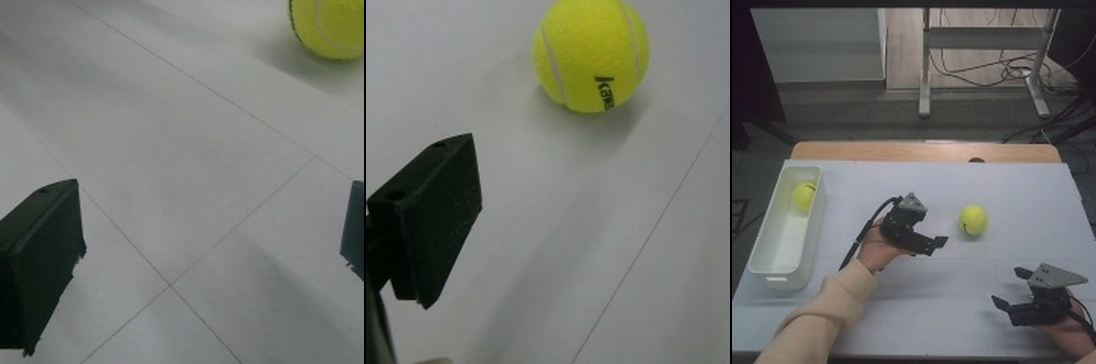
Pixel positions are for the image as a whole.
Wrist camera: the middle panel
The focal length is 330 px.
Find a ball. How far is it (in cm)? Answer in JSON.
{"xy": [592, 52], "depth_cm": 16.4}
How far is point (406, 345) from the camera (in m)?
0.136
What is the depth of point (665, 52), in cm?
25.4
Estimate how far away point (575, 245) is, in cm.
16.7
